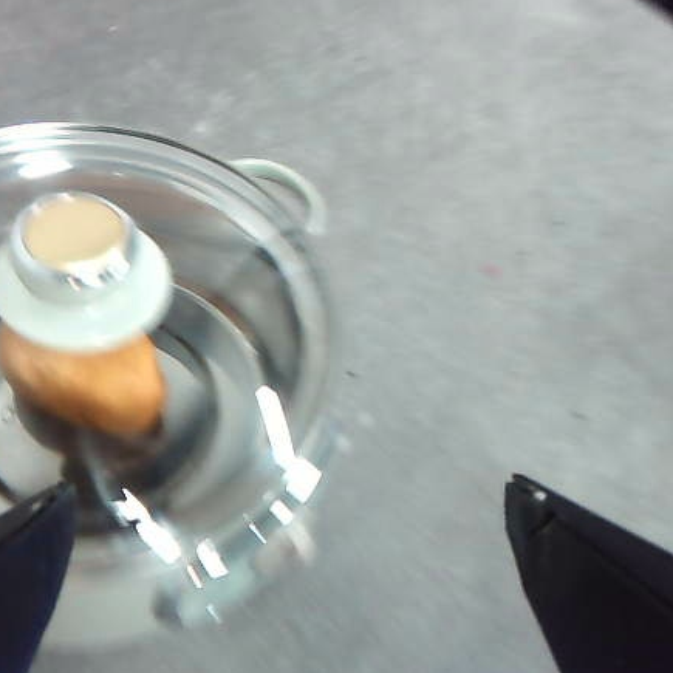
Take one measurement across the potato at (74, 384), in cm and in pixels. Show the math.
True size ≈ 7.9 cm
Endpoints: (8, 379), (165, 391)
Apparent size = √((165 - 8)² + (391 - 379)²) = 157 px
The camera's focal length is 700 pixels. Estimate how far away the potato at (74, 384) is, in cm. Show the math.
Distance from the camera = focal length × true size / apparent size = 700 × 7.9 / 157 = 35.2 cm
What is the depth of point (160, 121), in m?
0.578
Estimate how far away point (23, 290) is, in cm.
28.0
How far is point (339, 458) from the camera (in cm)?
45.4
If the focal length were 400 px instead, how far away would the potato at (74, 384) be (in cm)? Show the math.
Distance from the camera = focal length × true size / apparent size = 400 × 7.9 / 157 = 20.1 cm
